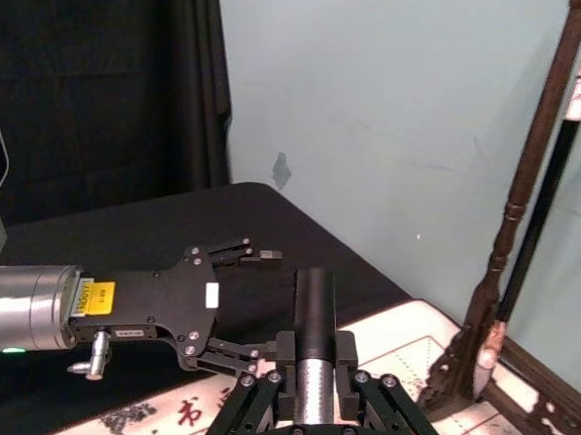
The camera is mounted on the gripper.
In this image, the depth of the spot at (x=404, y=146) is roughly 45.3 centimeters.
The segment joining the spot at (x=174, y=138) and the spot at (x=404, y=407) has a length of 89.1 centimeters.
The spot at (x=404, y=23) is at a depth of 42.2 centimeters.
